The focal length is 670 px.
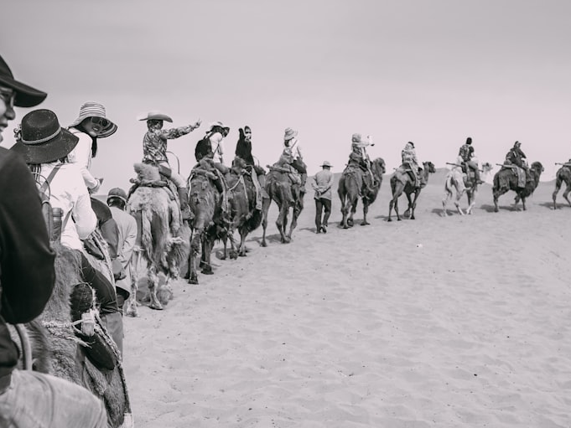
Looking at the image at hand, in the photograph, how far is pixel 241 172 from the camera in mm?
13853

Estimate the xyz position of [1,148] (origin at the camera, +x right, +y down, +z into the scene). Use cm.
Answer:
(-83, -19, 199)

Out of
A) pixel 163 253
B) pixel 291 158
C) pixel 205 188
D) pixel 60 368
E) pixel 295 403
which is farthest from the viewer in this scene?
pixel 291 158

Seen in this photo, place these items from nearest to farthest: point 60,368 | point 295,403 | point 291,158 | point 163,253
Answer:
point 60,368, point 295,403, point 163,253, point 291,158

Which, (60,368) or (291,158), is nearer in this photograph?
(60,368)

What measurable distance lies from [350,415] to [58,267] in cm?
340

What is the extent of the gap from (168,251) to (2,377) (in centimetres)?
849

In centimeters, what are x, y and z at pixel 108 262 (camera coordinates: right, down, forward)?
(-121, 33, 461)

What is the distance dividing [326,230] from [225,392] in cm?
1241

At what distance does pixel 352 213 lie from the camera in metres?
19.4

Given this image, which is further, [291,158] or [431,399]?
[291,158]

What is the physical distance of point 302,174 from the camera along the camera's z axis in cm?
1745

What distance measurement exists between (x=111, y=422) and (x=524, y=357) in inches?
222

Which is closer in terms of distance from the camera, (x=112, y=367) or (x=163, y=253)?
(x=112, y=367)

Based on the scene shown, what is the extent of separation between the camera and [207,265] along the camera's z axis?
13.0 m

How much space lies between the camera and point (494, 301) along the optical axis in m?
10.5

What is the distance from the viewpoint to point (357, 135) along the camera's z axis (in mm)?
19110

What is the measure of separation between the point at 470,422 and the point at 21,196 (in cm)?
507

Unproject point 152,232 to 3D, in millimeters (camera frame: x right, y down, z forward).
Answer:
(-1939, 271, 9820)

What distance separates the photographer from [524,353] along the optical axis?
8123 mm

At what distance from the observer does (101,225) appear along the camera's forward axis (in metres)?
7.15

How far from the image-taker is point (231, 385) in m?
6.84

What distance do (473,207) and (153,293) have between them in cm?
2027
